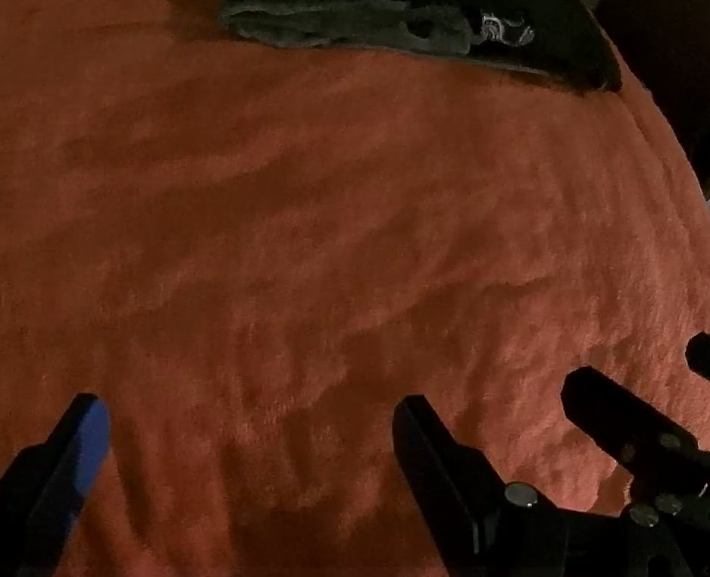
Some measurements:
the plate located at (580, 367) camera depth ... not found
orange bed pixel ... (217, 230)
